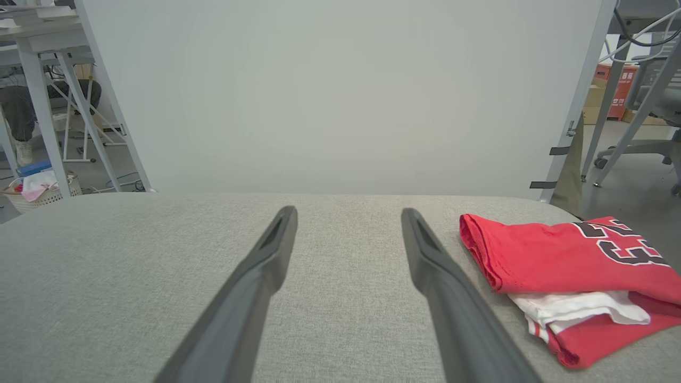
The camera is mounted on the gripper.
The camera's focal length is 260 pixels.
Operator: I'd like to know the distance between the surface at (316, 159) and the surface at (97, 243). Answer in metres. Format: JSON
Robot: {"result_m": 0.488}
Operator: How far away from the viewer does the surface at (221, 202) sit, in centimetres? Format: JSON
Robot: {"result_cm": 48.0}
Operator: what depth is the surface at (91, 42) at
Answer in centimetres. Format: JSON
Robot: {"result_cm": 64.8}
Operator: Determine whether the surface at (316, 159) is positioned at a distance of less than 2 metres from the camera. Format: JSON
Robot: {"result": true}
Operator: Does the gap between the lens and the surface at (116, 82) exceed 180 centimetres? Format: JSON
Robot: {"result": false}
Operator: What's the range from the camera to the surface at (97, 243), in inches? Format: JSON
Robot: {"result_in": 14.6}
